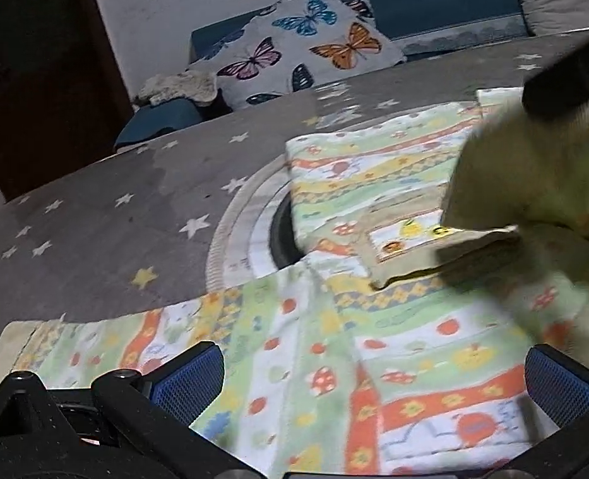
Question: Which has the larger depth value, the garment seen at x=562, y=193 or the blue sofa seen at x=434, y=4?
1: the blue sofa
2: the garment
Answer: 1: the blue sofa

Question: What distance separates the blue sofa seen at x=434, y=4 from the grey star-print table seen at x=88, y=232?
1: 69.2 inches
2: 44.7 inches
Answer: 1: 69.2 inches

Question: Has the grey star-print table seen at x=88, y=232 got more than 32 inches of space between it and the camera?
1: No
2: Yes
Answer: 1: No

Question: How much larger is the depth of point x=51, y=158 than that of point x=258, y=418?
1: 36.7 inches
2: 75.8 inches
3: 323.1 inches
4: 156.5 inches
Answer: 2: 75.8 inches

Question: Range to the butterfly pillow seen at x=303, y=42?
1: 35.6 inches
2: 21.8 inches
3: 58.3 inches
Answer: 3: 58.3 inches

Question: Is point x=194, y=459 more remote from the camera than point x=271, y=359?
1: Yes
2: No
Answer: 2: No

